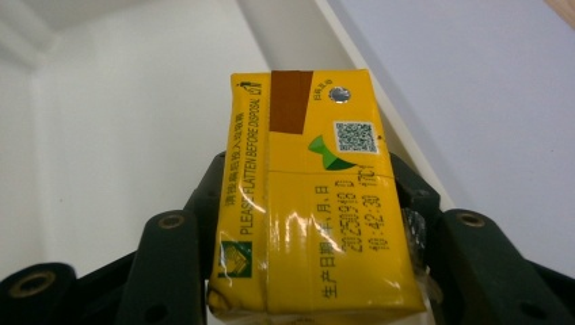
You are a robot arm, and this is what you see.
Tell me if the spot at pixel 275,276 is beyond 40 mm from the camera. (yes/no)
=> Yes
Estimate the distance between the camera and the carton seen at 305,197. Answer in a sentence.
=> The carton seen at 305,197 is at a depth of 74 mm.
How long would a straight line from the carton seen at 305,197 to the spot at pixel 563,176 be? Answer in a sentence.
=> The real-world distance between the carton seen at 305,197 and the spot at pixel 563,176 is approximately 189 mm.
